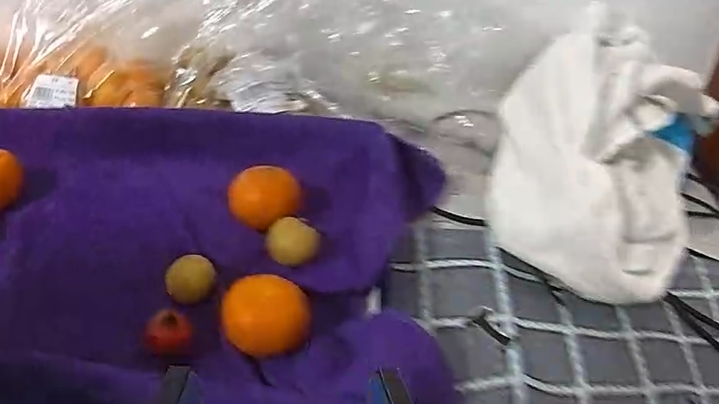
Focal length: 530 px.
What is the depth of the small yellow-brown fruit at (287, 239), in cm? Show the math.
True size ≈ 2.9 cm
Opposite edges: (270, 226), (312, 258)
Size in the image = √((312 - 270)² + (258 - 226)²) = 53 px
Depth = focal length × true size / size in the image = 530 × 2.9 / 53 = 29.0 cm
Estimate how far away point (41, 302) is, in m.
0.271
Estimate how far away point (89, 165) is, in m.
0.357
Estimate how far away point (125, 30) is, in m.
0.412
